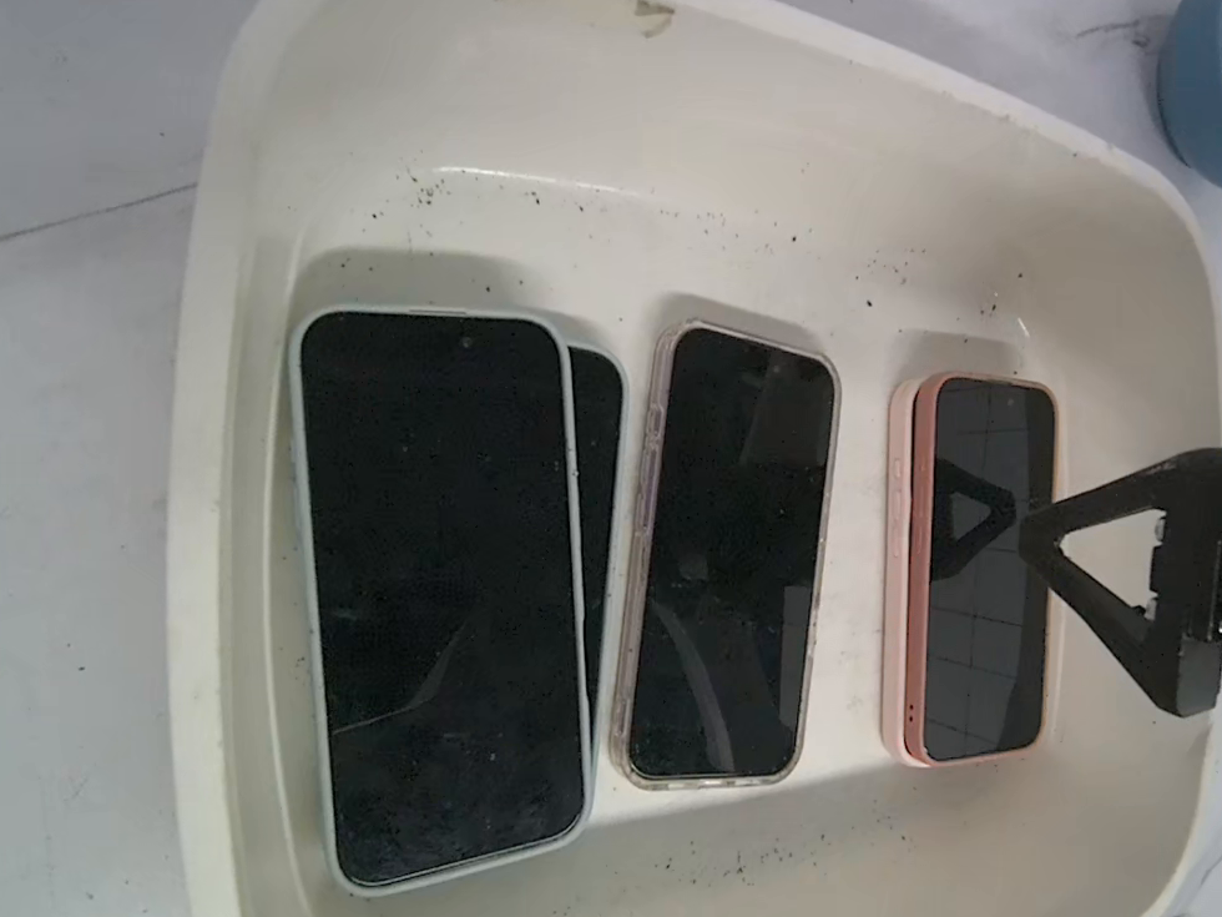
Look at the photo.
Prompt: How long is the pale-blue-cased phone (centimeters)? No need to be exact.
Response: 15

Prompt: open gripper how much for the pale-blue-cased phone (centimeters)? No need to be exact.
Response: 7

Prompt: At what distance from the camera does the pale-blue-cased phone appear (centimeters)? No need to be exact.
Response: 24

